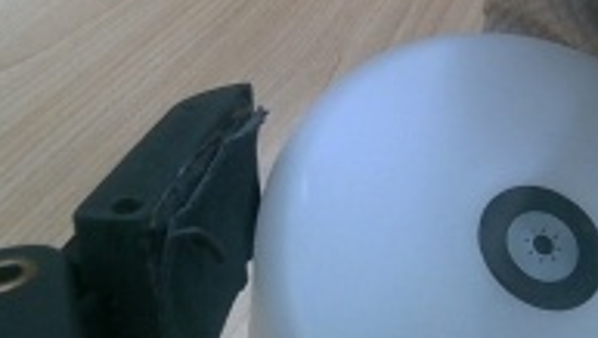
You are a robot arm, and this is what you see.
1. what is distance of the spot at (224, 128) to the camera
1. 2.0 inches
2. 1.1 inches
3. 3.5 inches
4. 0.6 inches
3
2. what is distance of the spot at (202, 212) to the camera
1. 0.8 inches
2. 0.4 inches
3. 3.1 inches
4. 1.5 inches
3
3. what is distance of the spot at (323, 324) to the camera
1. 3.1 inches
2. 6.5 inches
1
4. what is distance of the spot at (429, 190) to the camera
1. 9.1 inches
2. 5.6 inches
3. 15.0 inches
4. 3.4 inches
4
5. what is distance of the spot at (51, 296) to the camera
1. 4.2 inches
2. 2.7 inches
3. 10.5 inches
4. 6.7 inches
2
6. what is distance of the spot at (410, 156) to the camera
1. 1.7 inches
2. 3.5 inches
2
